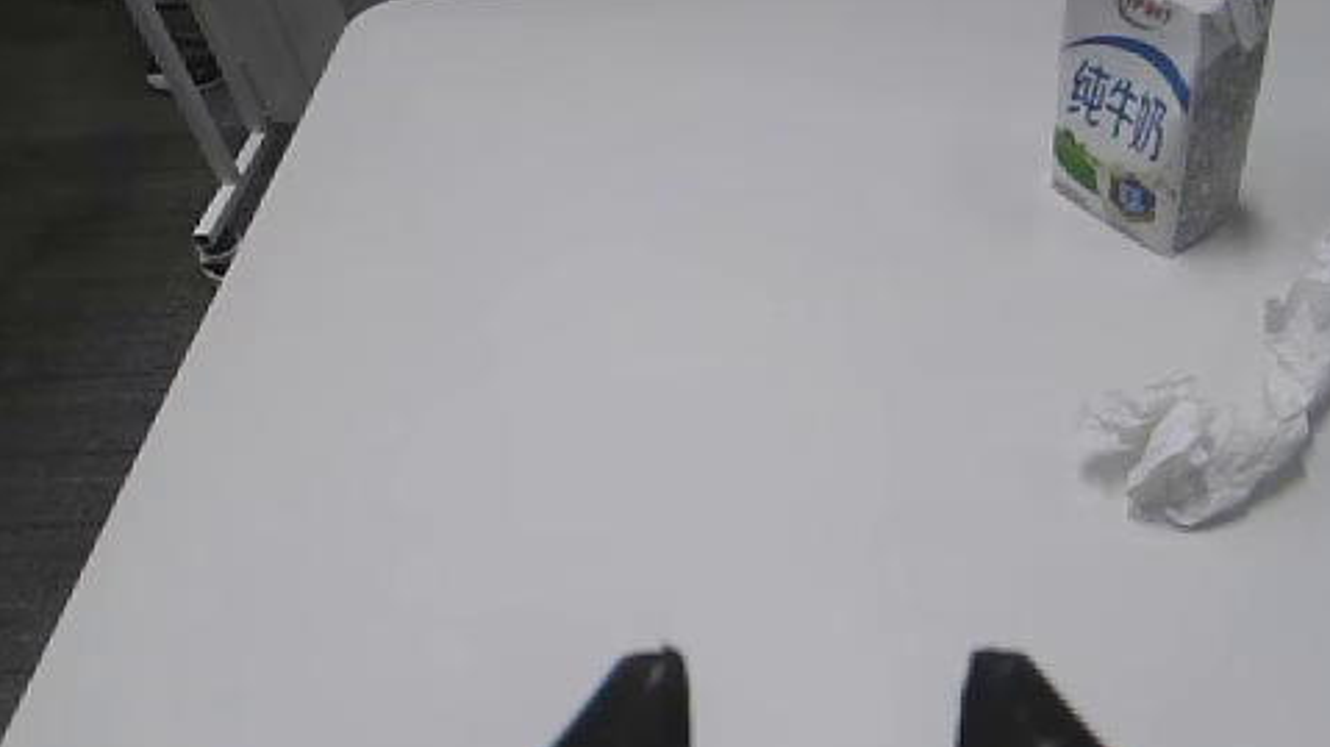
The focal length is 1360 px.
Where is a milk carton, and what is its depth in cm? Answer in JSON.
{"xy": [1167, 81], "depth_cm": 46.5}
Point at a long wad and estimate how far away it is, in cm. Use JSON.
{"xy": [1248, 398], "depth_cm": 45.7}
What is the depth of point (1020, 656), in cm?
39.4
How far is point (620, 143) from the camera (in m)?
0.587
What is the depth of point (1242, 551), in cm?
41.3
